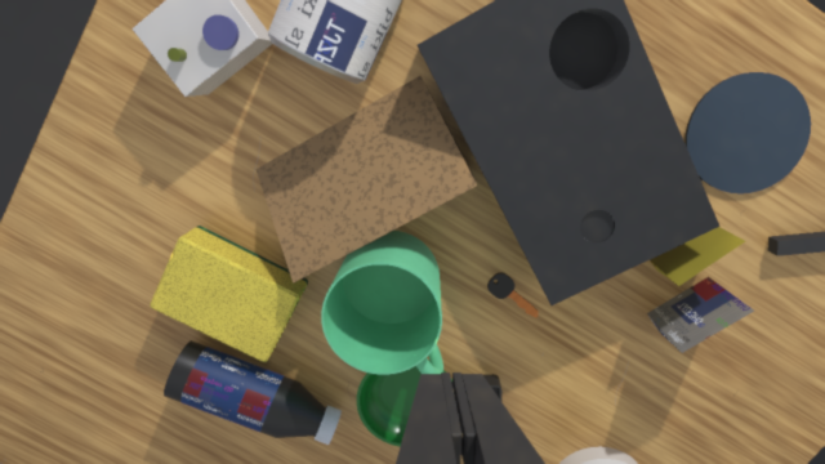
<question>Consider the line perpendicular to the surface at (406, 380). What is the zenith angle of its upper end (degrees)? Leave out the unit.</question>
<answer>0</answer>
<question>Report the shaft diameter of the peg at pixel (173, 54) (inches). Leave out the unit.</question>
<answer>0.4</answer>
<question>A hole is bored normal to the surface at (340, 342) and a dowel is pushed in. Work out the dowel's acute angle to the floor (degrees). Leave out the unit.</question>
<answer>1</answer>
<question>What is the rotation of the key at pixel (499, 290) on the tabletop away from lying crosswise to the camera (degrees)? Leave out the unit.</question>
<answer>41</answer>
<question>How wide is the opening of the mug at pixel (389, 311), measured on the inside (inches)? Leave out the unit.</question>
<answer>3.2</answer>
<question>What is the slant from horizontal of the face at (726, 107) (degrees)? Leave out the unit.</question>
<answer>0</answer>
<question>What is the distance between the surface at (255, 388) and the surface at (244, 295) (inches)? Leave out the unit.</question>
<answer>3.2</answer>
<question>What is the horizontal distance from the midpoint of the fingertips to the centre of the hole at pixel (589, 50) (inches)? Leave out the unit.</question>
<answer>5.4</answer>
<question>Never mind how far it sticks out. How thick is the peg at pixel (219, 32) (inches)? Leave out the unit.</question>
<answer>0.9</answer>
